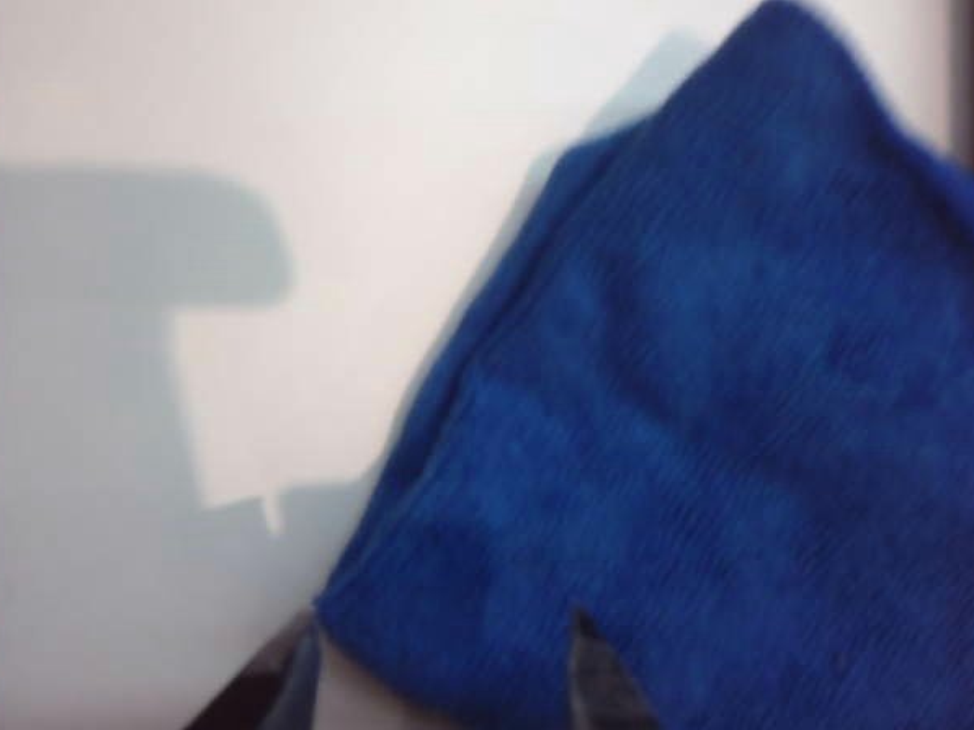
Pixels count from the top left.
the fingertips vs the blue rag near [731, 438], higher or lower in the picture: lower
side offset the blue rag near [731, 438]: 5.3 centimetres to the right
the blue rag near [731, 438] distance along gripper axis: 5.9 centimetres
